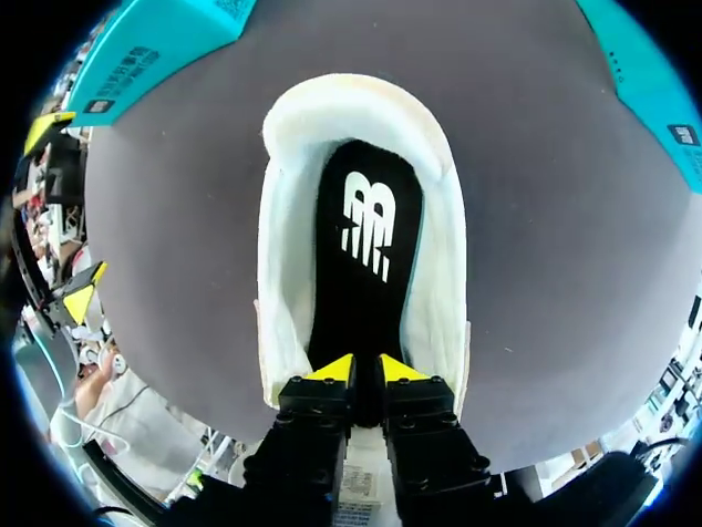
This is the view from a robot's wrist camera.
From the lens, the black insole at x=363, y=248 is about thirteen centimetres away.
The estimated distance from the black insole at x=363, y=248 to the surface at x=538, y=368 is twenty-three centimetres.
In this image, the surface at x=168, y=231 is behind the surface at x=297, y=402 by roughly fourteen centimetres.
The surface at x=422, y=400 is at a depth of seven centimetres.
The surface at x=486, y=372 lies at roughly eighteen centimetres from the camera.
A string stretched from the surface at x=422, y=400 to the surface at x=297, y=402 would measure five centimetres.
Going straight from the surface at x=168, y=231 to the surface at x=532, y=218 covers thirty-six centimetres.
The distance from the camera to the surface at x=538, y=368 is seventeen centimetres.
